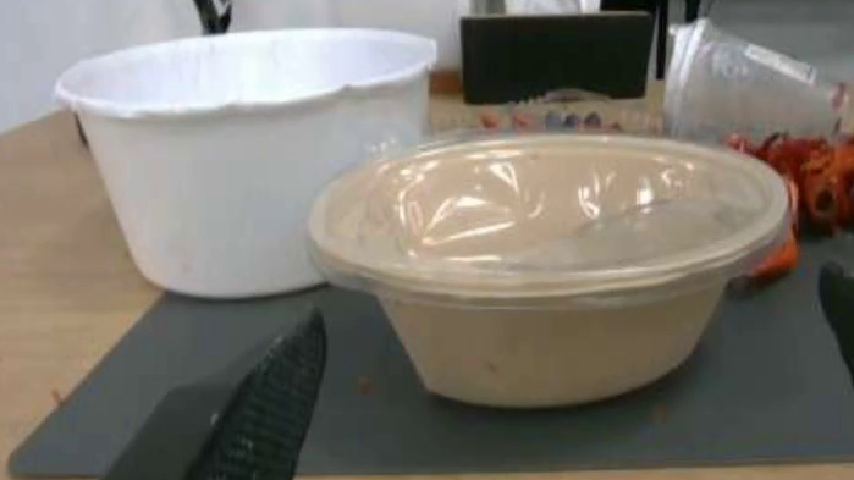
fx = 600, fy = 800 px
width of the beige bowl at (549, 313) (centimetres): 15.4
